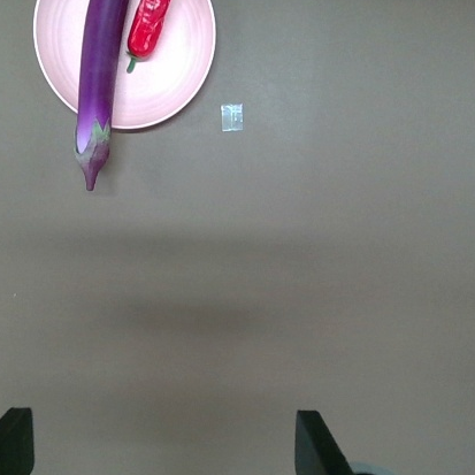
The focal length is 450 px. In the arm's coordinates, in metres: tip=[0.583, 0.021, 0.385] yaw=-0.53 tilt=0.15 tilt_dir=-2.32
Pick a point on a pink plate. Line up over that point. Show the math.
Pink plate: pixel (166, 81)
Where the gripper would land: (196, 227)
Error right in the picture ≈ -0.031 m
Error up in the picture ≈ 0.170 m
Picture right, in the arm's axes = (cos(yaw), sin(yaw)) = (cos(-0.53), sin(-0.53)) = (0.863, -0.506)
Picture up, in the arm's axes = (-sin(yaw), cos(yaw)) = (0.506, 0.863)
Move = error right × picture right + error up × picture up = -0.031 × (0.863, -0.506) + 0.170 × (0.506, 0.863) = (0.059, 0.162) m
New position = tip + move = (0.583, 0.021) + (0.059, 0.162) = (0.642, 0.183) m
Distance to move = √(0.059² + 0.162²) = 0.172 m
Lined up before moving (within 0.02 m)? 0.172 ≥ 0.02, so no
